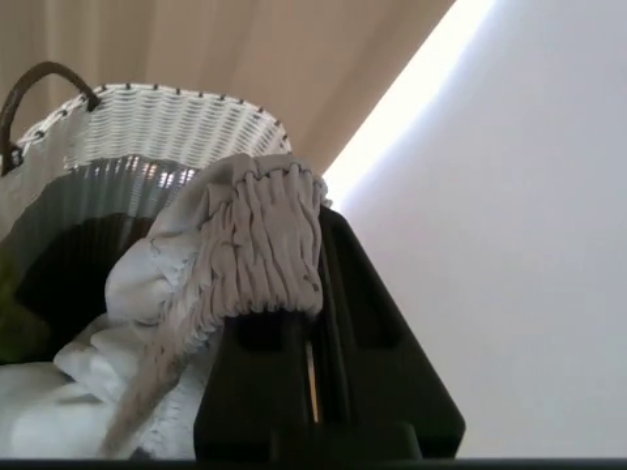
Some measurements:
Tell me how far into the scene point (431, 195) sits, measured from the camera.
82.3 cm from the camera.

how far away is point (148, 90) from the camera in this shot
About 58.6 cm.

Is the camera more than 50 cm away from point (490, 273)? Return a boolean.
True

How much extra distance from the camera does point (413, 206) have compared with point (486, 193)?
Just about 13.5 cm.

